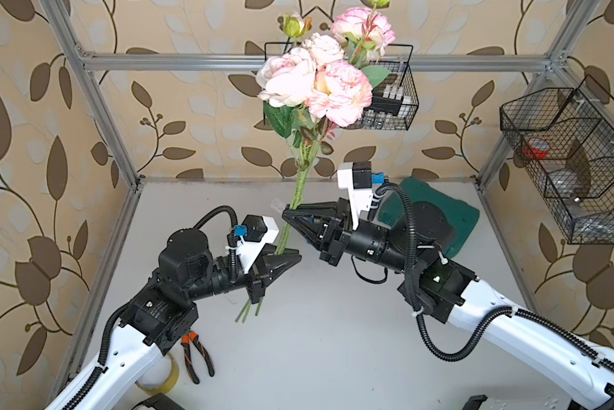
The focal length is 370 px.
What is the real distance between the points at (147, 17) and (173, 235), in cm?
63.1
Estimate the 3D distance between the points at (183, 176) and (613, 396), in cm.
114.4
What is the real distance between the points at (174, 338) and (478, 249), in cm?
90.7
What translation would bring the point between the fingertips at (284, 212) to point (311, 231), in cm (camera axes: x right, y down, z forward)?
4.4, 3.0, 1.2
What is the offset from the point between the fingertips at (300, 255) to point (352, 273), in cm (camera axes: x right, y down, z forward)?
8.3, 2.5, -3.4
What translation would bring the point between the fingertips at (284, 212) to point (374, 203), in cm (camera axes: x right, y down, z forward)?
13.0, -1.4, -3.8
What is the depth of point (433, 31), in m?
0.889
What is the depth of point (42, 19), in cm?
83.2
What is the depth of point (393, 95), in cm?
83.5
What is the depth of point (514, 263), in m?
1.080
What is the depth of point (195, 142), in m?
1.141
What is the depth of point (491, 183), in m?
1.234
